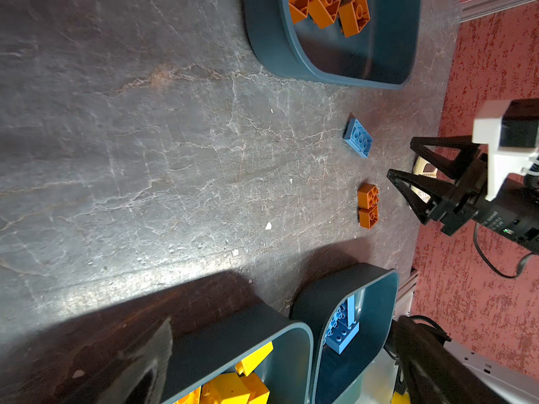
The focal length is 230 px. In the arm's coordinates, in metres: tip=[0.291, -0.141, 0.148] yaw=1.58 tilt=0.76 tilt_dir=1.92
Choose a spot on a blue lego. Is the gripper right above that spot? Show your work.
Blue lego: at (358, 138)
Spot straight below the gripper: (170, 234)
Gap right in the picture ≈ 0.273 m
Gap up in the picture ≈ 0.078 m
Picture right, in the arm's axes = (cos(yaw), sin(yaw)) = (cos(1.58), sin(1.58)) = (-0.009, 1.000)
Picture up, in the arm's axes = (-sin(yaw), cos(yaw)) = (-1.000, -0.009)
Move = gap right · picture right + gap up · picture up = 0.273 · (-0.009, 1.000) + 0.078 · (-1.000, -0.009) = (-0.080, 0.272) m
Goal = tip + move = (0.291, -0.141) + (-0.080, 0.272) = (0.211, 0.131) m
Length of the move = √((-0.080)² + 0.272²) = 0.284 m
Lined up (within 0.02 m)? 0.284 ≥ 0.02, so no
